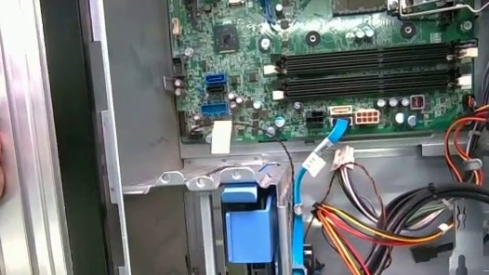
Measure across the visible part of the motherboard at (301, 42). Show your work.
Actual size ≈ 24.4 cm
Edges: (172, 46), (474, 39)
Size in pixels = √((474 − 172)² + (46 − 39)²) = 302 px
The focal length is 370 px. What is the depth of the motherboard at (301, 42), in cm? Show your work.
Depth = focal length × actual size ÷ size in pixels = 370 × 24.4 ÷ 302 = 29.9 cm
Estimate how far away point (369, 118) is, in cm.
29.5
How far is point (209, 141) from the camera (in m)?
0.310
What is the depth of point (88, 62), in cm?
16.8
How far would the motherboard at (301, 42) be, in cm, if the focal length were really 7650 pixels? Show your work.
Depth = focal length × actual size ÷ size in pixels = 7650 × 24.4 ÷ 302 = 618.1 cm
